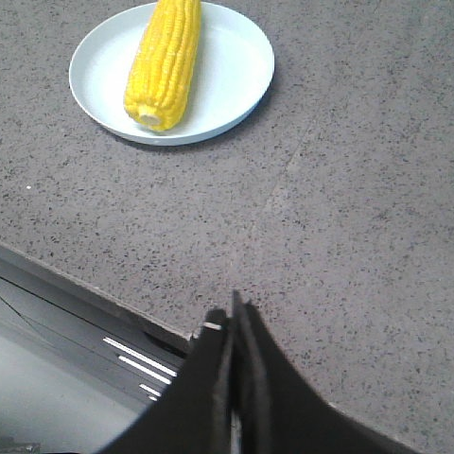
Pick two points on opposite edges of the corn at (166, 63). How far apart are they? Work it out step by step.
True size ≈ 4.7 cm
Opposite edges: (135, 57), (192, 68)
Size in the image = √((192 - 135)² + (68 - 57)²) = 58 px
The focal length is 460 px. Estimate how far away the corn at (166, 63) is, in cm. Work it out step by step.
Depth = focal length · true size / size in the image = 460 · 4.7 / 58 = 37.3 cm
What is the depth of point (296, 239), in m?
0.342
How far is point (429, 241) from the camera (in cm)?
33.9
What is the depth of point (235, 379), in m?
0.094
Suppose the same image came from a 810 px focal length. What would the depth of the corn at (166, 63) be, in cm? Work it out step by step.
Depth = focal length · true size / size in the image = 810 · 4.7 / 58 = 65.6 cm
